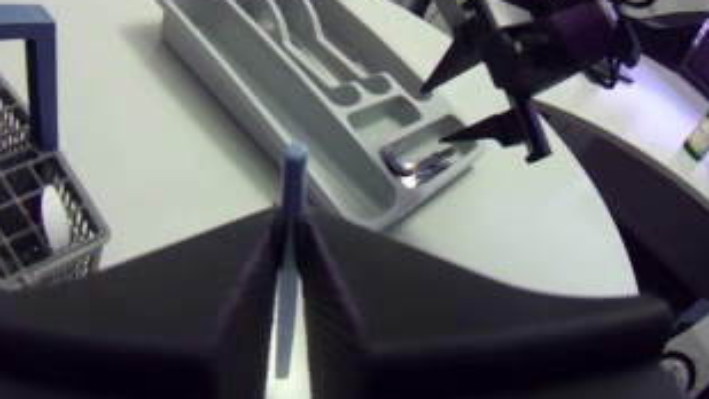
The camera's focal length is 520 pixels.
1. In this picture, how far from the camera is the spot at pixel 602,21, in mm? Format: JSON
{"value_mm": 374}
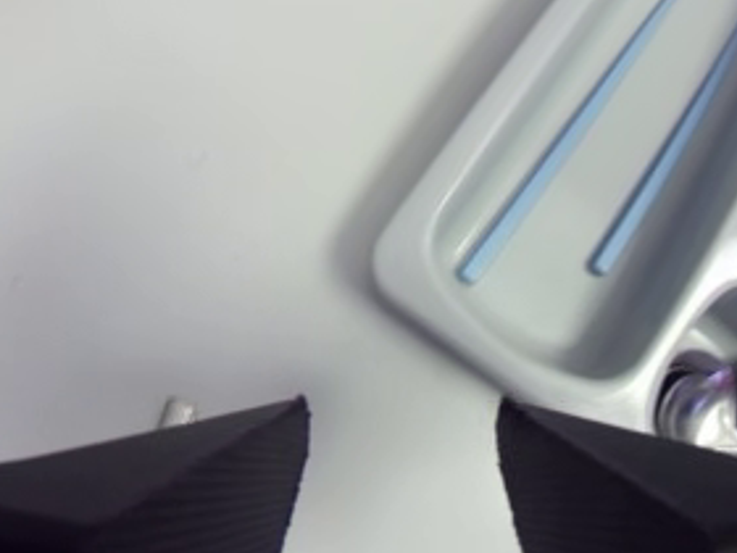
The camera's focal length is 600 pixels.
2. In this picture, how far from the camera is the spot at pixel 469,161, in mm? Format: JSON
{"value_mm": 164}
